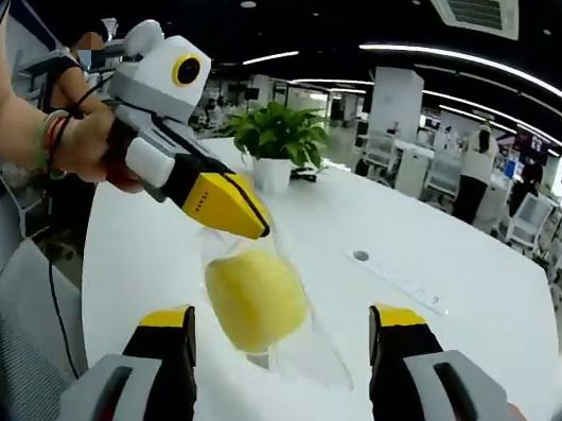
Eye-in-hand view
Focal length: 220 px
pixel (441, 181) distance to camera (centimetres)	237.0
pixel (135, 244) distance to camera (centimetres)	47.7
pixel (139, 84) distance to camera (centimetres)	11.9
